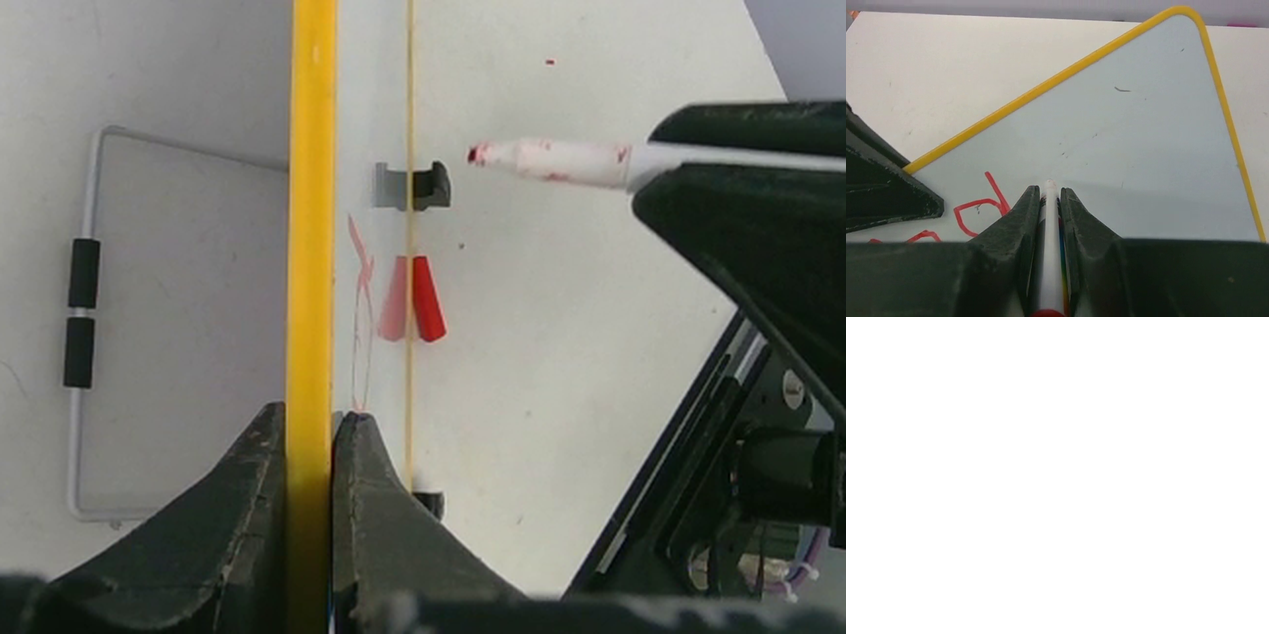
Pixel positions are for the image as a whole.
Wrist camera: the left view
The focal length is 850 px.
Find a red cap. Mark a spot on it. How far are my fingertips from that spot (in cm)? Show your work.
Where the fingertips would meet: at (316, 428), depth ≈ 14.9 cm
Red cap: at (427, 298), depth ≈ 41.9 cm
Forward = object depth - fingertip depth = 41.9 - 14.9 = 27.0 cm
Right of the fingertips ≈ 4.5 cm
Down from the fingertips ≈ -3.3 cm
Straight-line distance = sqrt(forward^2 + right^2 + down^2) = sqrt(27.0^2 + 4.5^2 + (-3.3)^2) = 27.6 cm
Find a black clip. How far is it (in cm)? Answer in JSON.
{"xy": [426, 184], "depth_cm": 40.7}
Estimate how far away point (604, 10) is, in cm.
52.2
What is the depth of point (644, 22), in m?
0.545
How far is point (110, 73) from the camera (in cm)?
33.5
